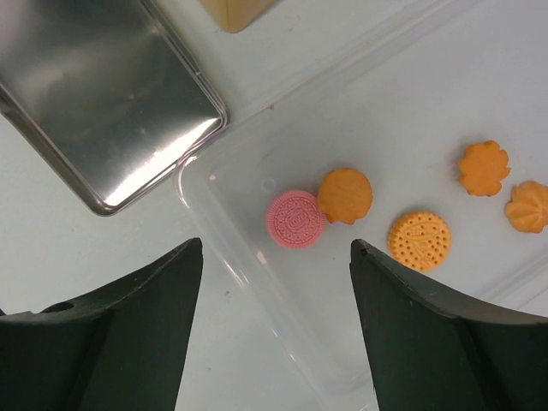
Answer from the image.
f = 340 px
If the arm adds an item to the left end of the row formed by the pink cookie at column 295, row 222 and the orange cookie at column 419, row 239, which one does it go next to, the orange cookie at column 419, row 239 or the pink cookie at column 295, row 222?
The pink cookie
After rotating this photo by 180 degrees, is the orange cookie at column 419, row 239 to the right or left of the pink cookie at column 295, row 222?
Left
